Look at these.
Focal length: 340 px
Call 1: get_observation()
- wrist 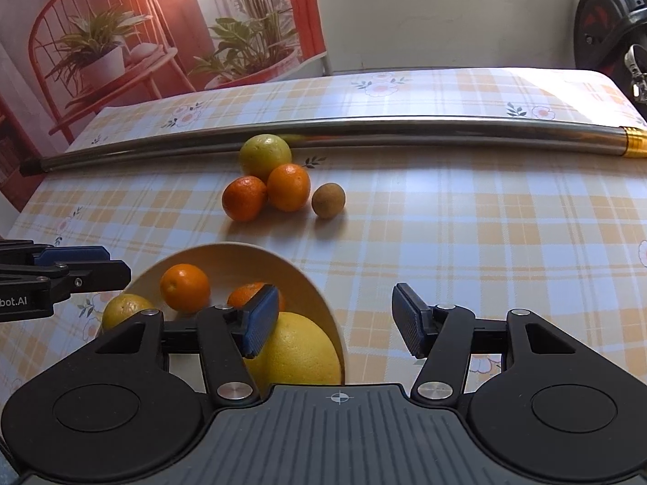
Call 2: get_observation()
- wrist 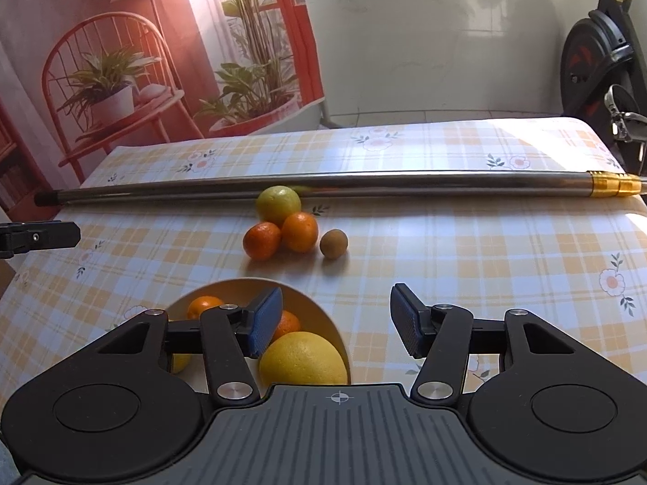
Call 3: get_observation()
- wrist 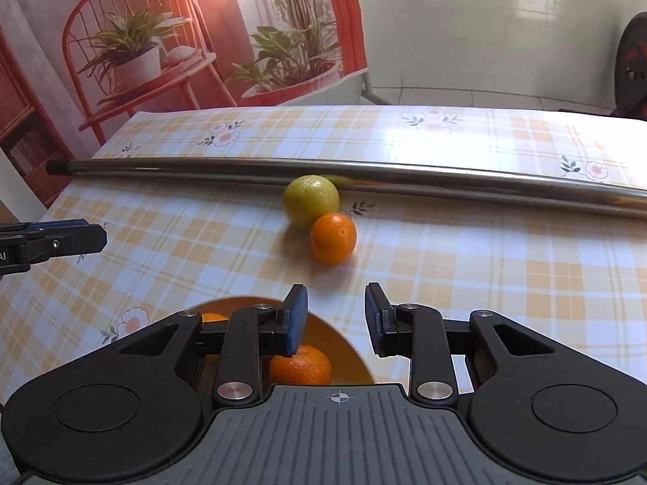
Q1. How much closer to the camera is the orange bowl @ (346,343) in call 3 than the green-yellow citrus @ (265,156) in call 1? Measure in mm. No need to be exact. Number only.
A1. 89

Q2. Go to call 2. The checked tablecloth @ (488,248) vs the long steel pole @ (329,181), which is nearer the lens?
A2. checked tablecloth

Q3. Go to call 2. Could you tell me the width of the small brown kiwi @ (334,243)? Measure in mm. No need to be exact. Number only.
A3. 27

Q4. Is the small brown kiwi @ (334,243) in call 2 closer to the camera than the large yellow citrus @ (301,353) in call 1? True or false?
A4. false

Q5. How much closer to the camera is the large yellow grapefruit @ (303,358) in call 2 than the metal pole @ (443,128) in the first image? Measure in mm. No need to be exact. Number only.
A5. 80

